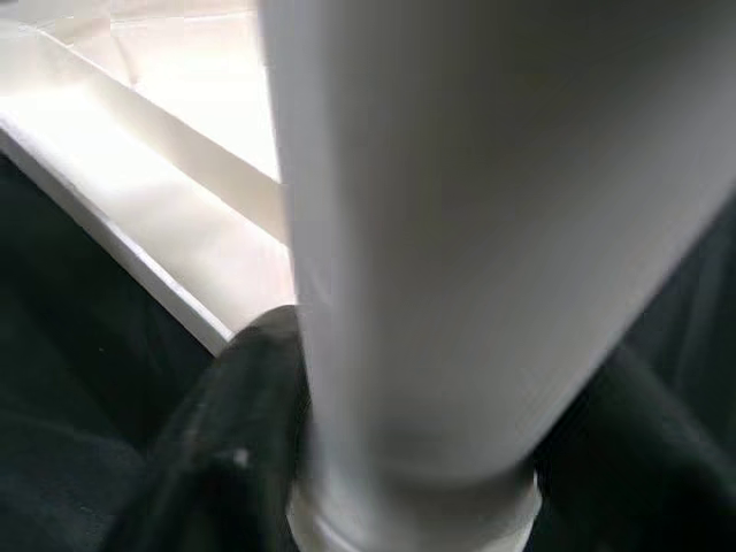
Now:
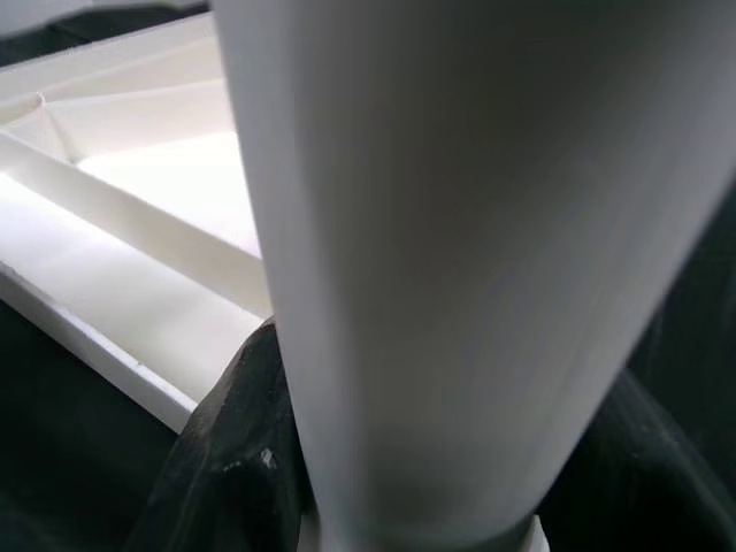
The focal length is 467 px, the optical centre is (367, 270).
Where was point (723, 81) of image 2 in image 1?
out of view
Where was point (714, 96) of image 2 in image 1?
out of view
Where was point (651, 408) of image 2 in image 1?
on the gripper
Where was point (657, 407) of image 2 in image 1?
on the gripper
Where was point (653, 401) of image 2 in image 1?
on the gripper
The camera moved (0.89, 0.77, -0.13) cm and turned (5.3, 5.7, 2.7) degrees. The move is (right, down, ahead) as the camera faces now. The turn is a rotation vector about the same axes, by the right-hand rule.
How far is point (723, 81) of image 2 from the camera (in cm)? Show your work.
Same point in image 1: out of view, so can't triangulate
Depth ~ 4.6 cm
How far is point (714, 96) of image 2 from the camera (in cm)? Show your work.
Same point in image 1: out of view, so can't triangulate
Depth ~ 4.7 cm
